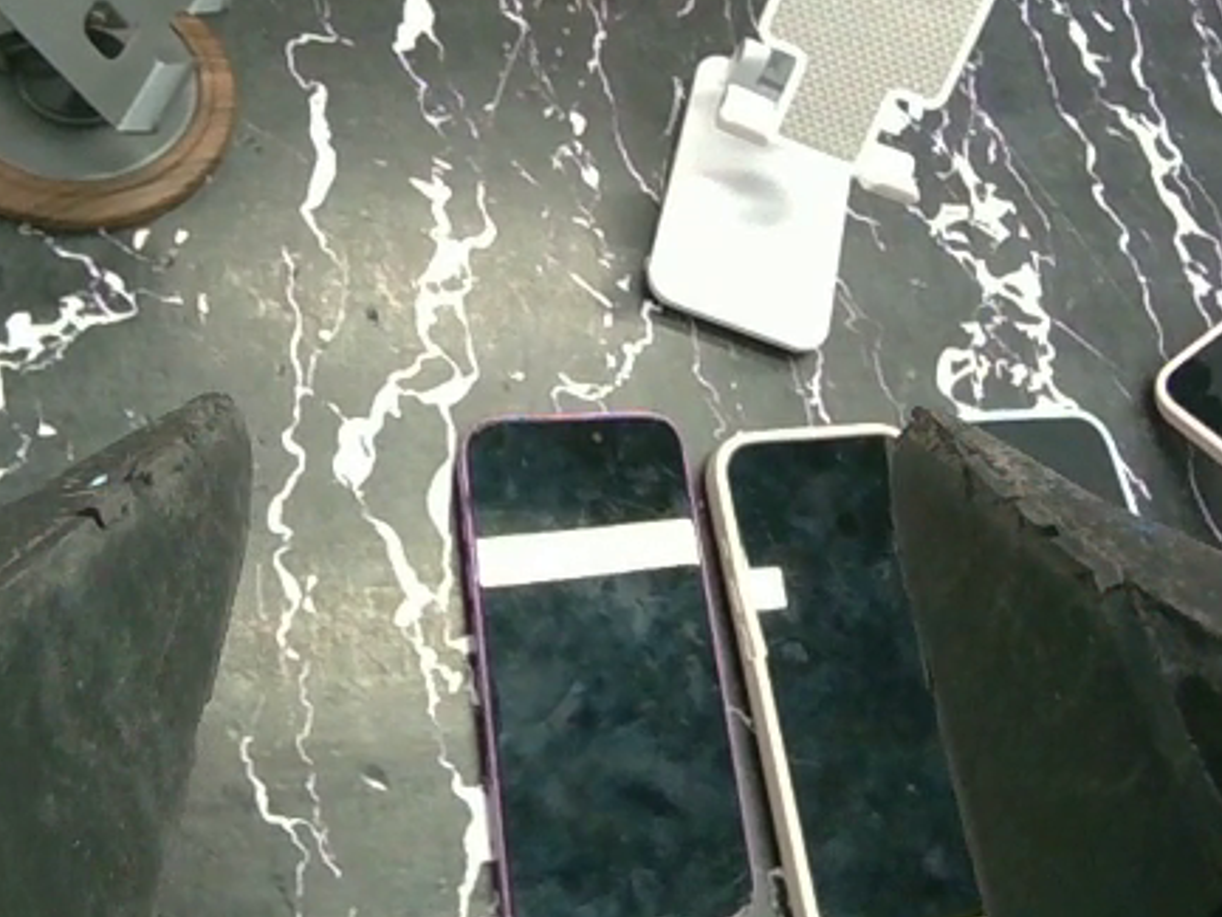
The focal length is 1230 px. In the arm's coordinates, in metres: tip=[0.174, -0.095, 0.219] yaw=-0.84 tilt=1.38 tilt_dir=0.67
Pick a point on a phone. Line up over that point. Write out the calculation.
Phone: pixel (622, 836)
Spot straight below the gripper: (348, 701)
Offset right in the image ~ 0.075 m
Offset up in the image ~ -0.032 m
Image right, in the arm's axes = (cos(yaw), sin(yaw)) = (cos(-0.84), sin(-0.84)) = (0.667, -0.745)
Image up, in the arm's axes = (-sin(yaw), cos(yaw)) = (0.745, 0.667)
Move = offset right * image right + offset up * image up = 0.075 * (0.667, -0.745) + (-0.032) * (0.745, 0.667) = (0.026, -0.077) m
New position = tip + move = (0.174, -0.095) + (0.026, -0.077) = (0.200, -0.172) m
Distance to move = sqrt(0.026**2 + (-0.077)**2) = 0.081 m
Lined up before moving (within 0.02 m)? 0.081 >= 0.02, so no
